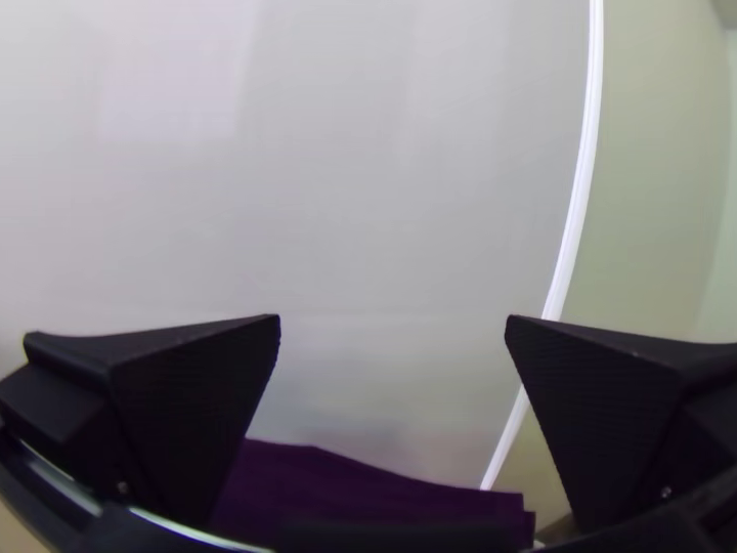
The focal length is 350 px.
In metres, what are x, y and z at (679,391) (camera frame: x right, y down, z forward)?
(0.048, 0.021, 0.037)

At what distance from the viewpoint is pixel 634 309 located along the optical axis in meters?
0.59

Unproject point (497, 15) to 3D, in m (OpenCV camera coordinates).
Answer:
(0.161, -0.331, 0.335)

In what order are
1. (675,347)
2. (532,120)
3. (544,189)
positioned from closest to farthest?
1. (675,347)
2. (532,120)
3. (544,189)

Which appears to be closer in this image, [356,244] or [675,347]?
[675,347]

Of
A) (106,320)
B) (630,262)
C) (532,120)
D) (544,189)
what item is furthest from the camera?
(630,262)

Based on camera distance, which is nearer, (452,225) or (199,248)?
(199,248)

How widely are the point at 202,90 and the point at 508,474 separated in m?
0.85

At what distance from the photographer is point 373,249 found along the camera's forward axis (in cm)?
40.3

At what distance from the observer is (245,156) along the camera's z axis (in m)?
0.33

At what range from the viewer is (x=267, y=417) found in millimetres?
434

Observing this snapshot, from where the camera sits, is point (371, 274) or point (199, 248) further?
point (371, 274)

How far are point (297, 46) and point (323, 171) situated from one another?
0.14 metres

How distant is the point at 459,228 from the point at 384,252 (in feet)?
0.33

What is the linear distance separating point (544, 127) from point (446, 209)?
19.3 centimetres

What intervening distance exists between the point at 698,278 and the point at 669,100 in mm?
544

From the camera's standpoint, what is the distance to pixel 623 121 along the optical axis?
42.7 centimetres

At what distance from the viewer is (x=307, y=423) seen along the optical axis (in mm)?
455

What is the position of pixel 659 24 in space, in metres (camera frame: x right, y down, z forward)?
(0.578, -0.488, 0.373)

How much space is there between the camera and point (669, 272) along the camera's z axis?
59.5cm

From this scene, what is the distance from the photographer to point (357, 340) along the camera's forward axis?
17.18 inches

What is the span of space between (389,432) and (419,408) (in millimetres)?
60

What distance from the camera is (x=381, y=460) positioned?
52.4 cm
